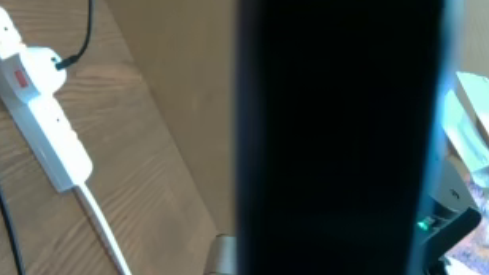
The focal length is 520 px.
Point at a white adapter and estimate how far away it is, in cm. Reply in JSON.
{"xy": [21, 70], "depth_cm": 50.3}
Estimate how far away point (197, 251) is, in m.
0.87
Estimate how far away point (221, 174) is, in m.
1.00
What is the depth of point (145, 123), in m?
0.87
